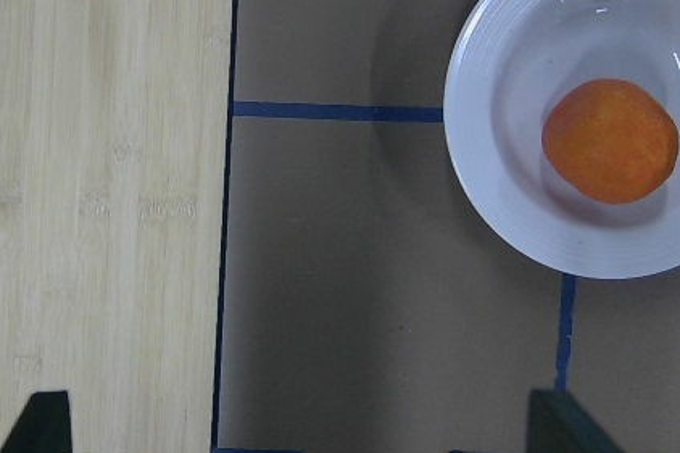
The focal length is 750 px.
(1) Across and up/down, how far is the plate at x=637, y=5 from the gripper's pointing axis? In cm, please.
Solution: Right: 24.7 centimeters and up: 10.8 centimeters
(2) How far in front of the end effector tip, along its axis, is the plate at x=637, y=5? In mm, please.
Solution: 343 millimeters
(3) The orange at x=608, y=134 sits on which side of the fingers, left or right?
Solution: Right
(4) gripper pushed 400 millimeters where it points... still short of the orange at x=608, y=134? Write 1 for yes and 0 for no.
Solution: 0
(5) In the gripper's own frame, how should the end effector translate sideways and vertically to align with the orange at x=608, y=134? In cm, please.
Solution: Right: 21.1 centimeters and up: 2.8 centimeters
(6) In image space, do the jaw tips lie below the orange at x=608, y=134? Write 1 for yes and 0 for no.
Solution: 1
